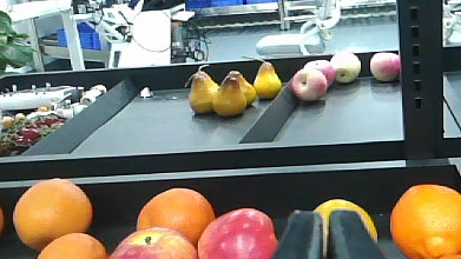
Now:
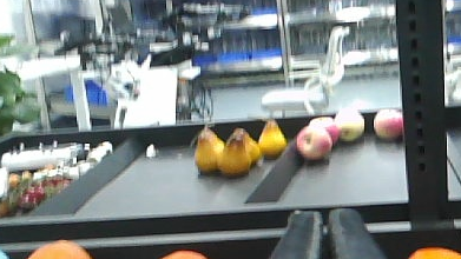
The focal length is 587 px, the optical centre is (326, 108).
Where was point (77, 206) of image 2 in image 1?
[71, 145]
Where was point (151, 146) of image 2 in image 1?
[145, 89]
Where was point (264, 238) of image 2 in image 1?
[259, 174]
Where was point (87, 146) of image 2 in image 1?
[81, 89]
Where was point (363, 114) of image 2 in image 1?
[359, 56]
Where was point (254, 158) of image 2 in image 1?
[249, 99]
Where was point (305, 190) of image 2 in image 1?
[301, 130]
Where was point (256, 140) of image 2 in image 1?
[251, 82]
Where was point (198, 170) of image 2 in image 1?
[193, 111]
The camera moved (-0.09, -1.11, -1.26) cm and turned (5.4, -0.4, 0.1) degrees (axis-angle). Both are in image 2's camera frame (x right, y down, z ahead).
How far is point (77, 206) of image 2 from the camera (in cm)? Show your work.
Match in image 1: (71, 145)
Lens distortion: small
Without the rotation = (71, 145) rotated by (-5.4, 0.4, -0.1) degrees = (73, 201)
Shift in y = 201 - 206 = -5 px, too small to triangulate
Estimated depth ~ 117.7 cm
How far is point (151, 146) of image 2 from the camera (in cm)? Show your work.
Match in image 1: (145, 89)
Lens distortion: small
Without the rotation = (145, 89) rotated by (-5.4, 0.4, -0.1) degrees = (149, 145)
Shift in x = 149 - 151 = -2 px, too small to triangulate
Estimated depth ~ 158.3 cm
